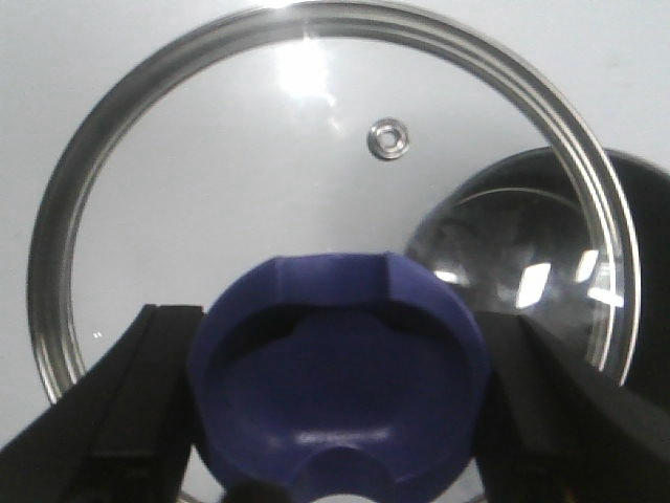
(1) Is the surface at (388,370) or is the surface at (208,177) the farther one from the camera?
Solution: The surface at (208,177).
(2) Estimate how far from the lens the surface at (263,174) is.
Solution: ~35.1 cm.
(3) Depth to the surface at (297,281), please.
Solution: ~8.4 cm.
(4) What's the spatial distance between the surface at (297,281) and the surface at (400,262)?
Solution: ~1.7 cm.
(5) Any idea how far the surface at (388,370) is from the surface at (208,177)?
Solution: ~27.4 cm.
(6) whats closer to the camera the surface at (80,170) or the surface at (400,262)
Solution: The surface at (400,262).
